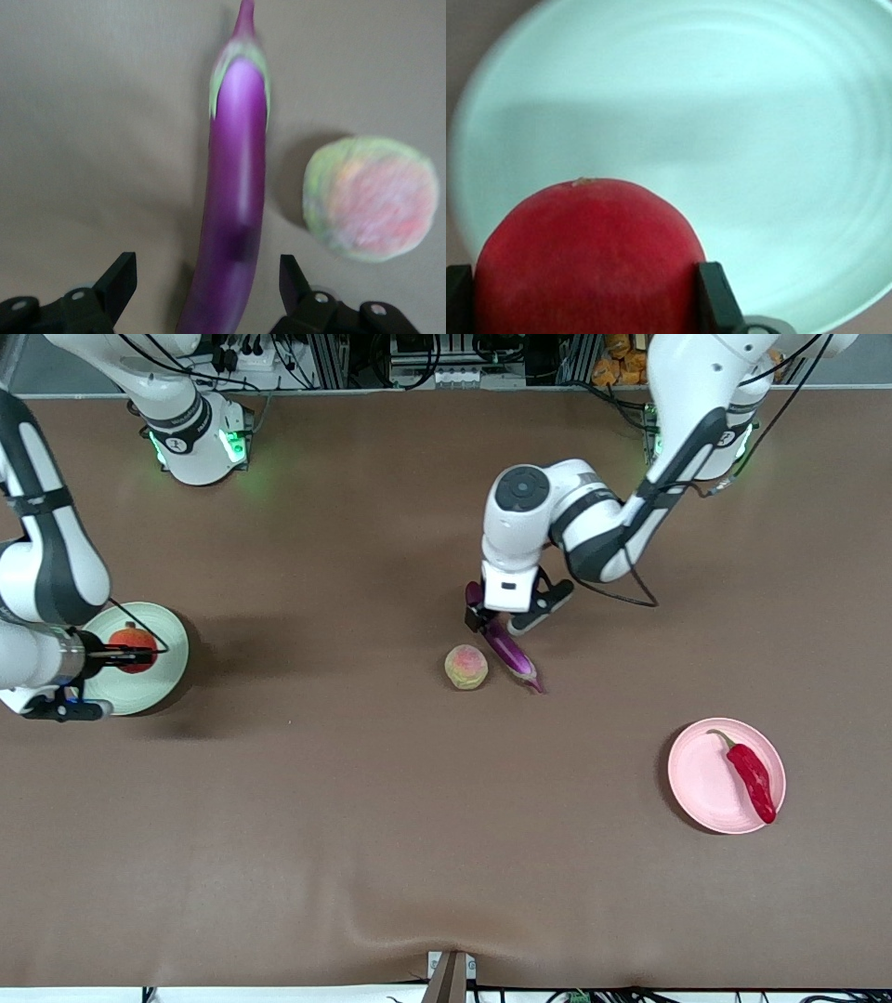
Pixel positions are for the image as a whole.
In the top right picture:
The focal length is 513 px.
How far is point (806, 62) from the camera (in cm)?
22.7
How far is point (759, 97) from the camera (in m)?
0.235
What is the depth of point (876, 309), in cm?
30.5
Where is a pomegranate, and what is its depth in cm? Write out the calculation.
Position in the image: (585, 289)
Edge pixels: (475, 296), (697, 296)
Span in the image = 697 - 475 = 222 px
Actual span ≈ 6.2 cm
Distance from the camera = focal length * actual span / span in the image = 513 * 6.2 / 222 = 14.3 cm
